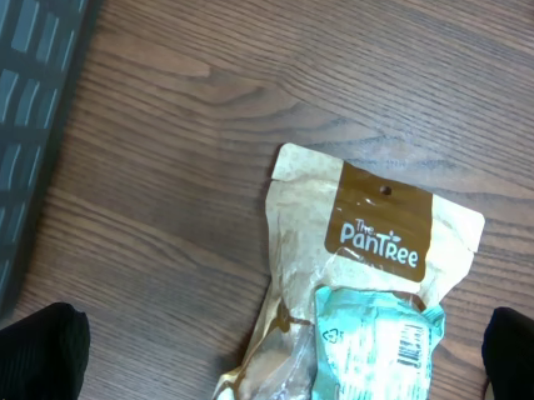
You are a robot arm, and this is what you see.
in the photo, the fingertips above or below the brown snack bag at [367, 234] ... below
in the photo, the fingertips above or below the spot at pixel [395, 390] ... above
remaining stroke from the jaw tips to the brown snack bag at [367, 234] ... 0.147 metres
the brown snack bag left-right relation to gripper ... right
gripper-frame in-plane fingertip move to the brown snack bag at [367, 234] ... right by 0.057 metres / down by 0.069 metres
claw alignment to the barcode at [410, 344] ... right by 0.078 metres / down by 0.116 metres
